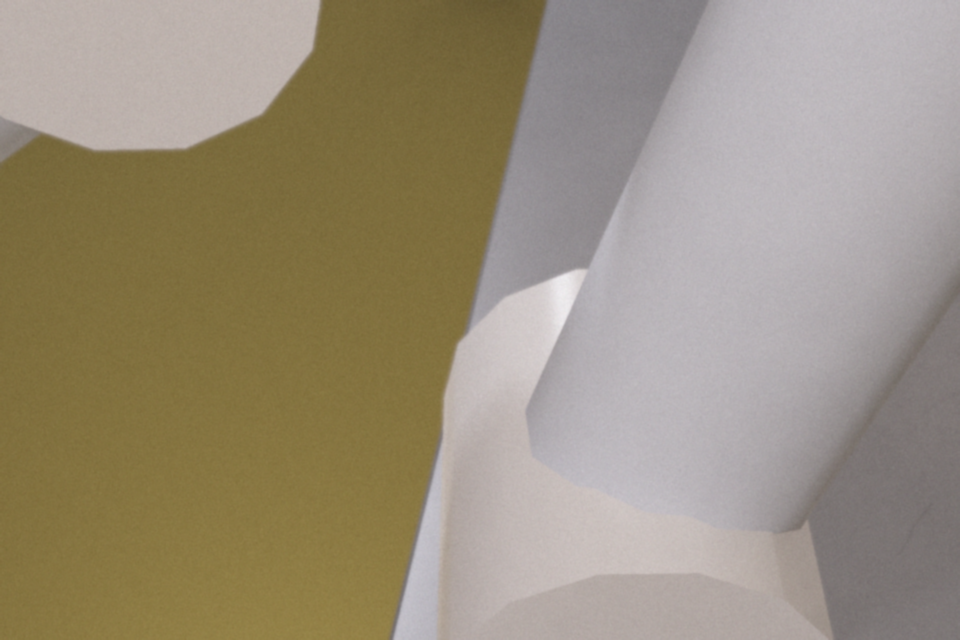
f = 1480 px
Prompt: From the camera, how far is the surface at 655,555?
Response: around 29.9 cm

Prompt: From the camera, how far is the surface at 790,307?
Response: around 27.0 cm

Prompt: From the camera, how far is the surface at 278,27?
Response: around 30.4 cm

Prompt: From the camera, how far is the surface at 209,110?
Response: around 31.8 cm

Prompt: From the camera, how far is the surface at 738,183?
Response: around 26.2 cm

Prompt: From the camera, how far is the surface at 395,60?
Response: around 242.6 cm

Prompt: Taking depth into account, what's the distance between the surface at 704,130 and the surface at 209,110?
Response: around 11.1 cm

